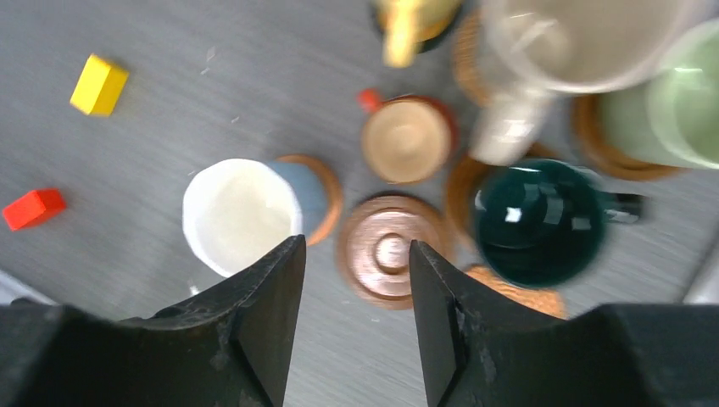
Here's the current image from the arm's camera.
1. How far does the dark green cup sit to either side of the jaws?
Looks like 6.0 inches to the right.
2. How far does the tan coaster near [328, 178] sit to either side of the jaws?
Looks like 1.1 inches to the left.
